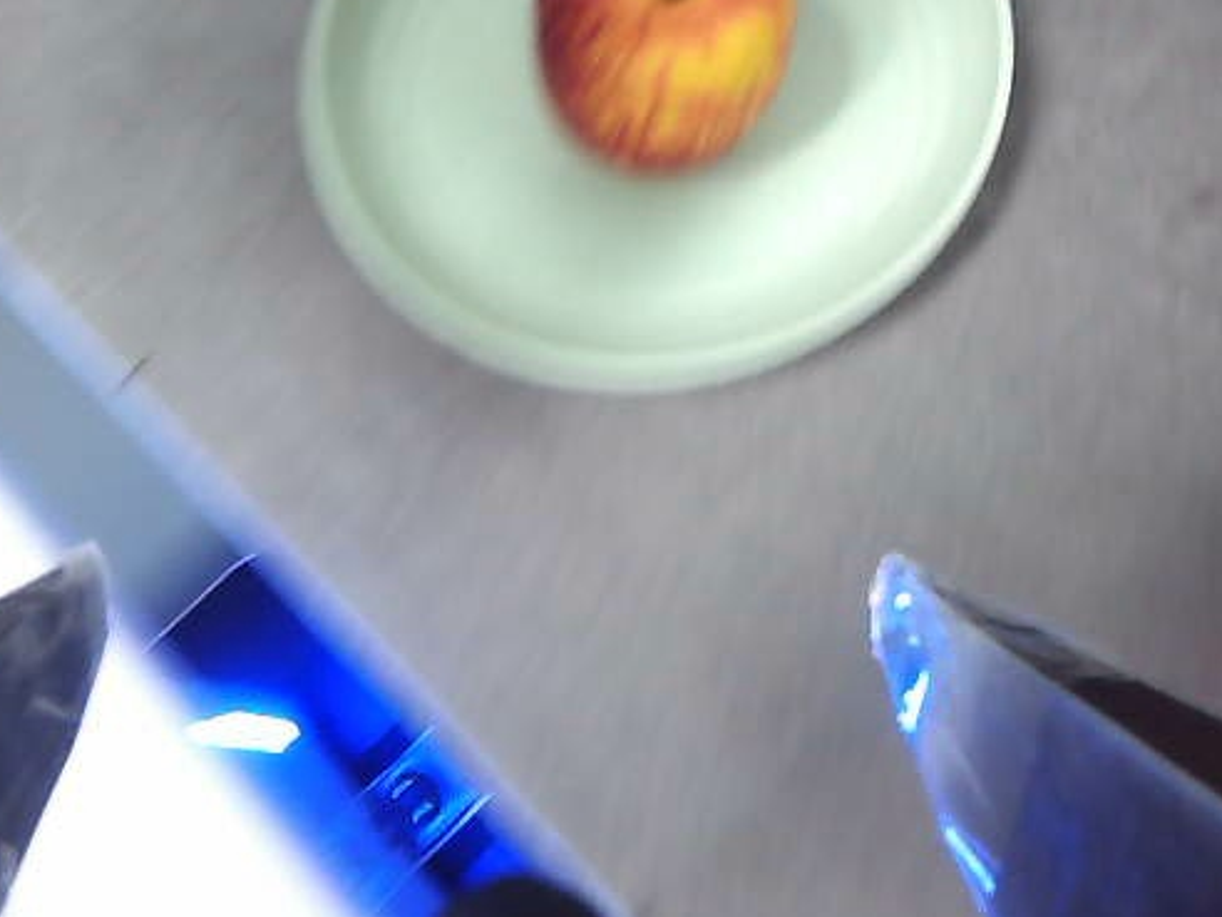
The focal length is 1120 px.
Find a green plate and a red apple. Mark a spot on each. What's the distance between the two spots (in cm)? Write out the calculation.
Green plate: pixel (428, 205), depth: about 34.9 cm
Red apple: pixel (664, 18), depth: about 27.3 cm
Offset in the image plane: about 7.1 cm
Depth offset = 34.9 - 27.3 = 7.6 cm
Total distance = sqrt(offset in the image plane^2 + depth offset^2) = sqrt(7.1^2 + 7.6^2) = 10.4 cm
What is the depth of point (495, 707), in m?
0.309
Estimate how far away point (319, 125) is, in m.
0.343
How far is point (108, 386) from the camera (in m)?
0.353
